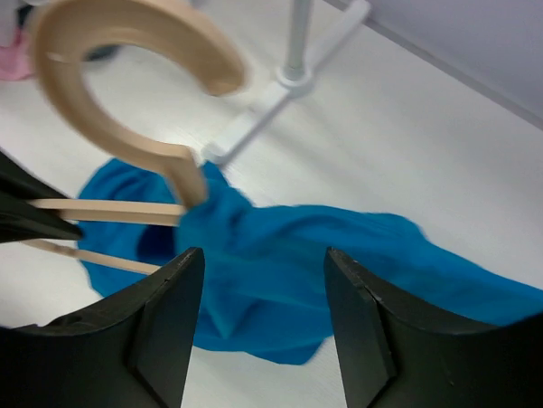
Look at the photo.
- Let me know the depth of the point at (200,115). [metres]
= 0.528
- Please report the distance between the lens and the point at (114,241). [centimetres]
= 40.5
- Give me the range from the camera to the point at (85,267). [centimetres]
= 40.1
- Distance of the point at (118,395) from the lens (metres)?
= 0.066
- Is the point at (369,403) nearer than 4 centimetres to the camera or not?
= no
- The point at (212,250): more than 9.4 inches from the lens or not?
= no
